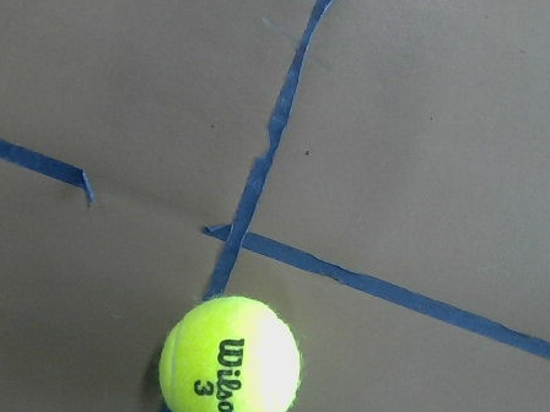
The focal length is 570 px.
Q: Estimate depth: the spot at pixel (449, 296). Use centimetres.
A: 32.6
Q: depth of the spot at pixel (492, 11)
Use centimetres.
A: 32.3
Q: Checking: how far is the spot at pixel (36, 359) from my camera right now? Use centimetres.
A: 31.5
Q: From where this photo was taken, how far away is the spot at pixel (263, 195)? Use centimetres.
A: 31.9
